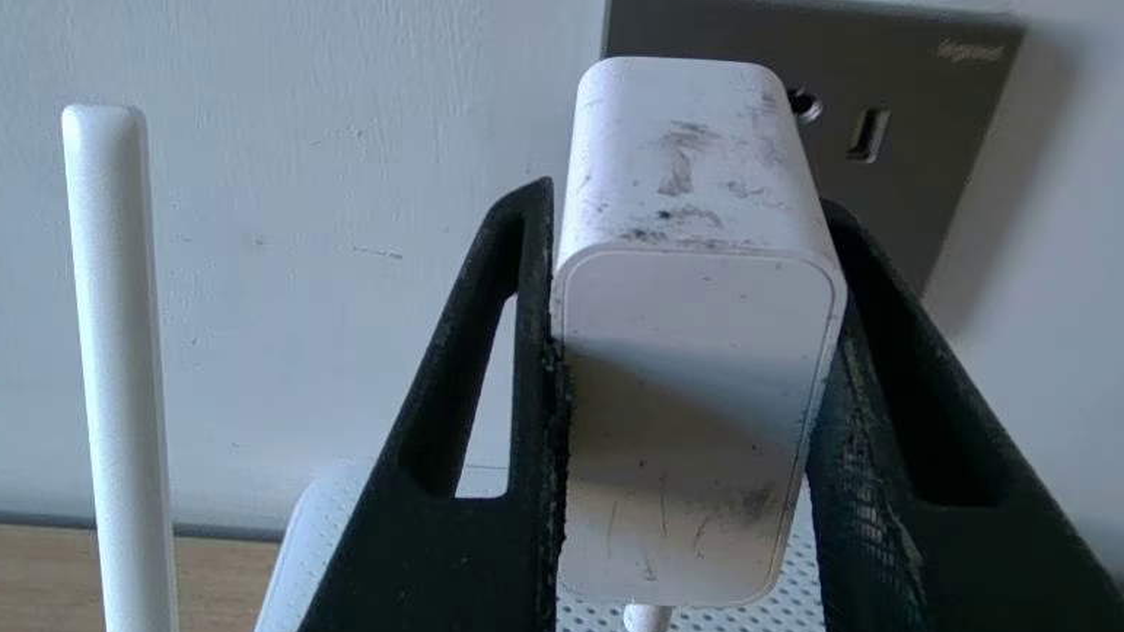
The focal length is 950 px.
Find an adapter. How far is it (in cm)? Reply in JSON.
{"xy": [696, 331], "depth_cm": 9.6}
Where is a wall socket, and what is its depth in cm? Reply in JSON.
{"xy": [895, 114], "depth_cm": 20.9}
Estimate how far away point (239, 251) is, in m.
0.256
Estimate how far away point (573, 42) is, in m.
0.214
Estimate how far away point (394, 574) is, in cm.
7.3
